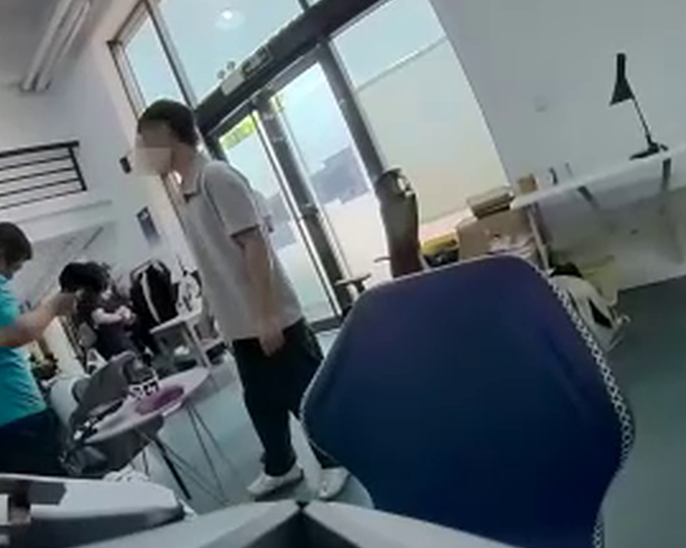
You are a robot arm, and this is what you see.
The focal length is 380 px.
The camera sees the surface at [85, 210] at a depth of 13.4 feet.
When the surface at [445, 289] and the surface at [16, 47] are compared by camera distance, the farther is the surface at [16, 47].
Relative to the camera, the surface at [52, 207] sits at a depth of 12.3 feet.
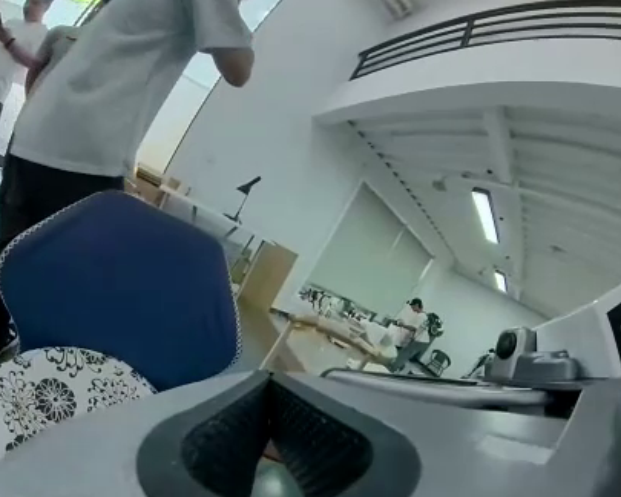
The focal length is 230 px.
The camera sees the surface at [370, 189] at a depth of 11.3 feet.
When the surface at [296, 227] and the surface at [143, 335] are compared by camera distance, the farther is the surface at [296, 227].
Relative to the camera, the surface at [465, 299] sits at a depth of 15.9 feet.
